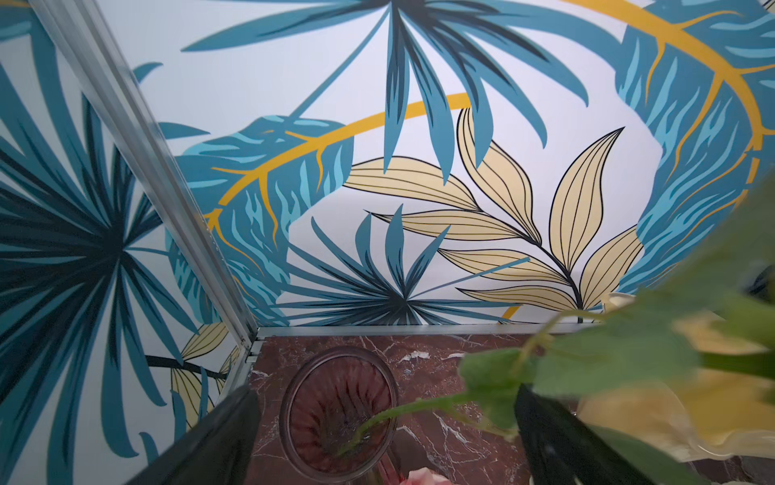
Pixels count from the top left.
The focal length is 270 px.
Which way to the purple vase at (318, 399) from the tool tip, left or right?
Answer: left
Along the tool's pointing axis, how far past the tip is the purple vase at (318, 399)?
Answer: 9.8 cm
